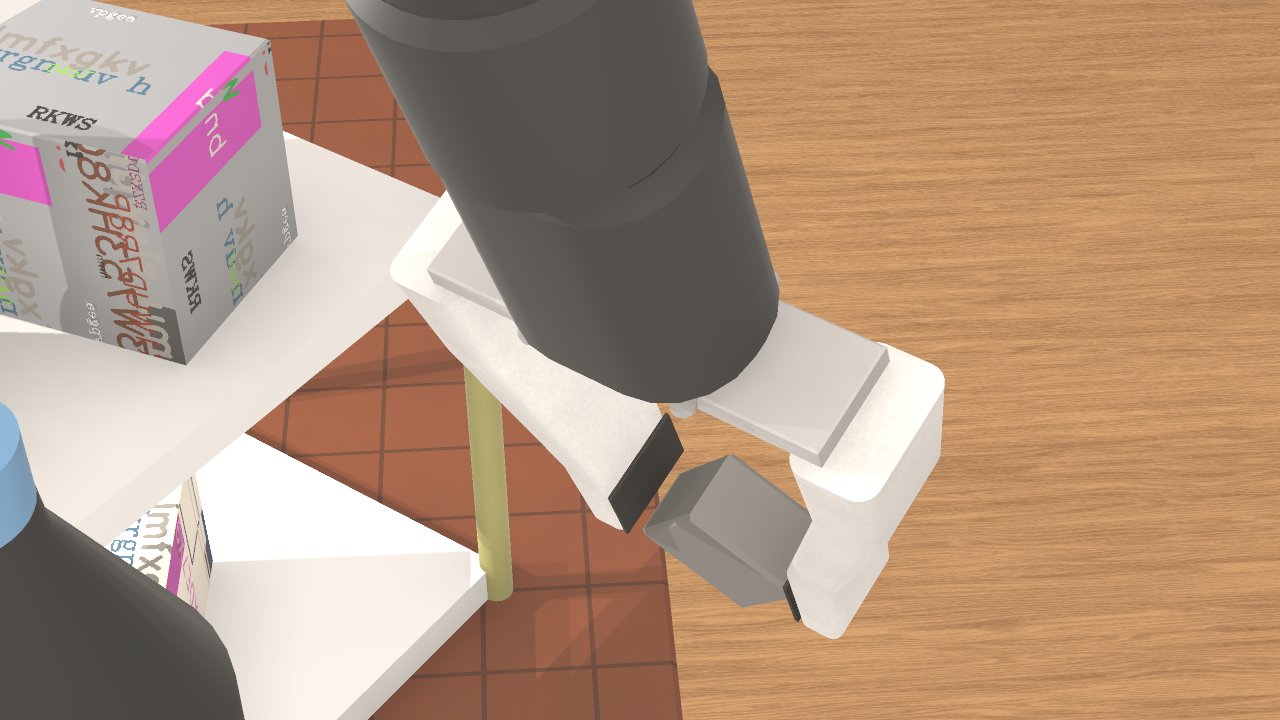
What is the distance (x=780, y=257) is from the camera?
2409mm

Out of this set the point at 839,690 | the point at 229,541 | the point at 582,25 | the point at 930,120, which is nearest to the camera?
the point at 582,25

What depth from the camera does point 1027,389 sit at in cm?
223.0

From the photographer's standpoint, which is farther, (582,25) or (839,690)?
(839,690)

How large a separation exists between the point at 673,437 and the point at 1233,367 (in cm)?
190.6

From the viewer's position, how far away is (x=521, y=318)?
14.19 inches

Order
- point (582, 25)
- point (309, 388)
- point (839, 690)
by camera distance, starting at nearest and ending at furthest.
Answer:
point (582, 25) → point (309, 388) → point (839, 690)

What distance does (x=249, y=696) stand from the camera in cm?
70.8

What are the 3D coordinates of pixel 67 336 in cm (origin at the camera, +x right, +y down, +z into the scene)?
(-16.9, -0.7, 60.3)

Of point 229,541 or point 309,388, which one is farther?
point 309,388

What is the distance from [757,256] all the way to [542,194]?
0.055 meters

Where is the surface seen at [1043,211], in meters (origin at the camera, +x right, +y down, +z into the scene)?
(0.488, -0.180, 2.475)

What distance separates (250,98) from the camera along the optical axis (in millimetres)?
590

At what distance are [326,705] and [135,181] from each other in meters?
0.228

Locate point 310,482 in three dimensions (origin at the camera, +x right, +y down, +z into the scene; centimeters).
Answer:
(-12.7, 4.7, 78.8)

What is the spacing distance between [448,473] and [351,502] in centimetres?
4.8

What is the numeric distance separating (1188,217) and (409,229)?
1.968 m

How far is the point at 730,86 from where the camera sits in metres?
2.686

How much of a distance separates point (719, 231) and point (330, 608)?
0.443 meters

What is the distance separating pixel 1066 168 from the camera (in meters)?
2.542

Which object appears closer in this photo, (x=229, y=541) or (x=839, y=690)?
(x=229, y=541)

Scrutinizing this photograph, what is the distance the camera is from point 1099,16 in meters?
2.813

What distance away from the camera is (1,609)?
37.8cm
